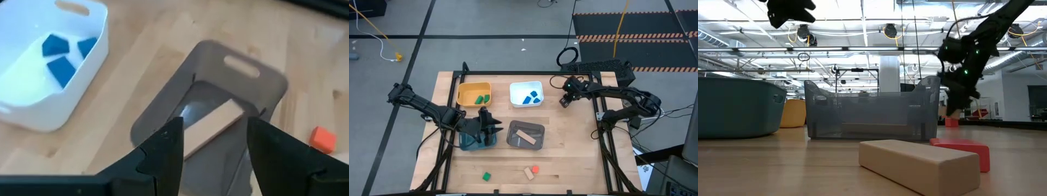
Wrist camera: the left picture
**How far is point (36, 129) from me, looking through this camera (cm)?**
31cm

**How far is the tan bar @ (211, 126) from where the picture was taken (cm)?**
33cm

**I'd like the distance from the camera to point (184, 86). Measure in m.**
0.36m

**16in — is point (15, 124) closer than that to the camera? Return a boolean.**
true

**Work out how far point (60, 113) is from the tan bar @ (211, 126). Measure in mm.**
200mm

